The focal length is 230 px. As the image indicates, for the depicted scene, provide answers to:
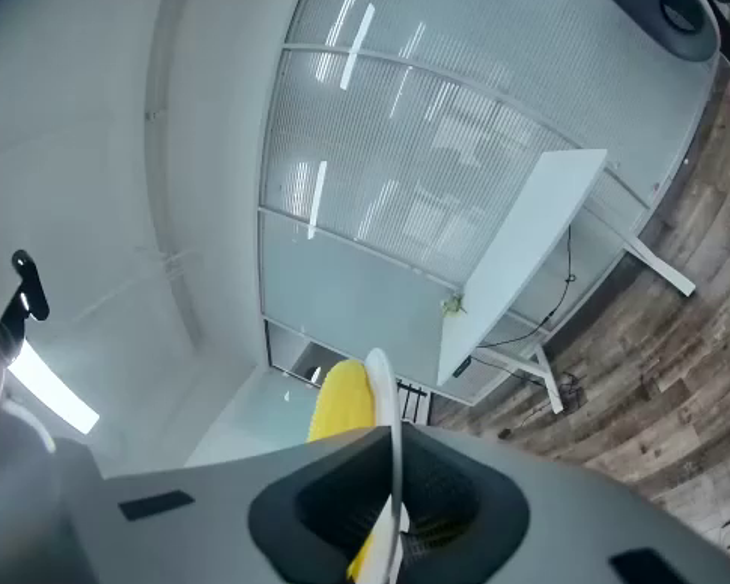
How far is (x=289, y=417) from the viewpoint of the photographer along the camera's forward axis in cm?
246.6

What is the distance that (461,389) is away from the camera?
1.991 metres

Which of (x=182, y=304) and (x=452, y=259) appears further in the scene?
(x=182, y=304)

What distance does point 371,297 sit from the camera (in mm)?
1729

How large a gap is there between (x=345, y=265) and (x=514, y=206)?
115.7 cm

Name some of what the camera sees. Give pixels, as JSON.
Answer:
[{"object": "corn", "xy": [342, 399]}]

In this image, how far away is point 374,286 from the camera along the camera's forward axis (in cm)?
167.3

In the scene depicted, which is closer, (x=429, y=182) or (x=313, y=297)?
(x=429, y=182)

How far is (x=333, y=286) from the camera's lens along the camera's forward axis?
1791 millimetres

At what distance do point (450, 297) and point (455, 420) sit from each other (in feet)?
5.942

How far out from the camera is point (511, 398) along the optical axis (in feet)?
5.035

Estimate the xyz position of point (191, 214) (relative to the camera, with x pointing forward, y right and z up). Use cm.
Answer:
(191.1, -166.7, 76.6)

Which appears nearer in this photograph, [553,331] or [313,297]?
[553,331]

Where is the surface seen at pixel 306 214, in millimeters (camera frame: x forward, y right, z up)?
(1563, -414, 544)

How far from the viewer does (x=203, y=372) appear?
269.9 centimetres

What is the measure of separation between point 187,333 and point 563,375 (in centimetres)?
385.0

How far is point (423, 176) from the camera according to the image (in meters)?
1.207

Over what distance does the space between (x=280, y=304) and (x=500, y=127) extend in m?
2.123
